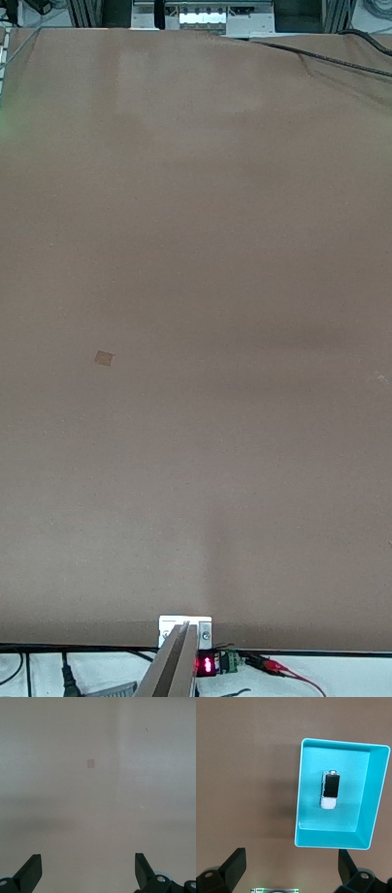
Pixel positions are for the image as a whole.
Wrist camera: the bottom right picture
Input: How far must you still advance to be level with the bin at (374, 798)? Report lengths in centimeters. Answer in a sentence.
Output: For the fingertips to be even with the bin at (374, 798), the arm must advance 31.5 cm.
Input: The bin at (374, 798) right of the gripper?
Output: Yes.
